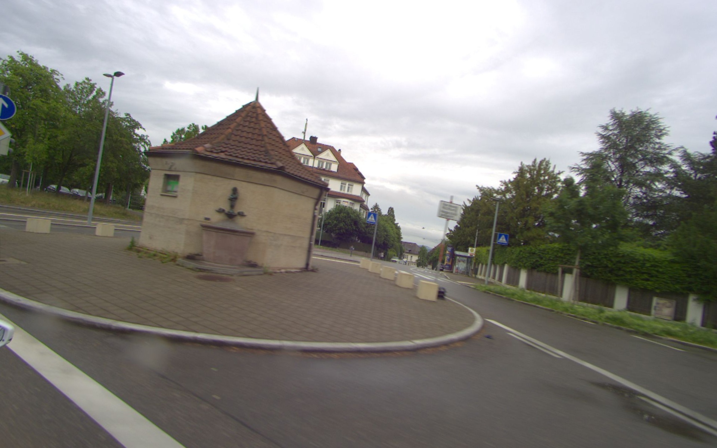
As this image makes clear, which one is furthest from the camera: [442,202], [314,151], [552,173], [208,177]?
[314,151]

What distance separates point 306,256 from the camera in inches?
434

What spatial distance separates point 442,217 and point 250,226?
5.59 m

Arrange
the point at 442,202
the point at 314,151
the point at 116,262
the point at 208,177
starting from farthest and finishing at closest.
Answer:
1. the point at 314,151
2. the point at 442,202
3. the point at 208,177
4. the point at 116,262

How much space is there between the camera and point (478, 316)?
28.8 ft

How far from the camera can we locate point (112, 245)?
35.5 feet

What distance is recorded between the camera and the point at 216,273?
8.26 metres

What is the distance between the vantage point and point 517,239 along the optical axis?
24.5 metres

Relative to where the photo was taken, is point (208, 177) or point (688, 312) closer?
point (208, 177)

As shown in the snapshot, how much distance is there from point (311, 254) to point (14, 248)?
6.97 metres

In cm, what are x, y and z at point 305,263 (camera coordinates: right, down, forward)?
(-163, 86, 1101)

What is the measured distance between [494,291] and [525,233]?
240 inches

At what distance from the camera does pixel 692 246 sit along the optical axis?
18.8 meters

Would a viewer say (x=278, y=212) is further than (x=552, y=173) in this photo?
No

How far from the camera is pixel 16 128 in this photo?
99.7 feet

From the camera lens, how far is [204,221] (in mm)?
9231

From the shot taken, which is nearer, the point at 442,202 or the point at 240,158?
the point at 240,158

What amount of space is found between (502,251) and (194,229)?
75.4ft

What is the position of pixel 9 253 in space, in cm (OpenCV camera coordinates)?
(-734, 39, 770)

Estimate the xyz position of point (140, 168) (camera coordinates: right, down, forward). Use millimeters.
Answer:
(-21421, -6105, 35969)

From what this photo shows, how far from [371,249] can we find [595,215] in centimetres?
4620

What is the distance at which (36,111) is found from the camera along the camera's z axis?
30481mm

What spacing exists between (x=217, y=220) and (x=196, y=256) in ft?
3.25
